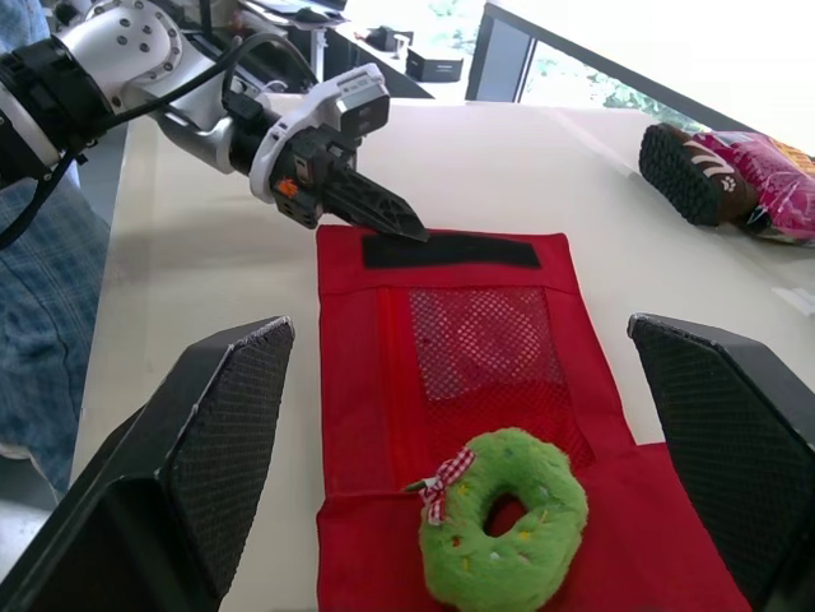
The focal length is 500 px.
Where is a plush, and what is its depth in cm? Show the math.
Position in the image: (510, 528)
Opposite edges: (419, 538), (587, 507)
Apparent size = √((587 − 419)² + (538 − 507)²) = 171 px
Actual size ≈ 7.1 cm
Depth = focal length × actual size ÷ apparent size = 500 × 7.1 ÷ 171 = 20.8 cm
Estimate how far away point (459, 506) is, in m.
0.207
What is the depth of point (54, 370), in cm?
56.0
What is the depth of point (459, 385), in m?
0.298
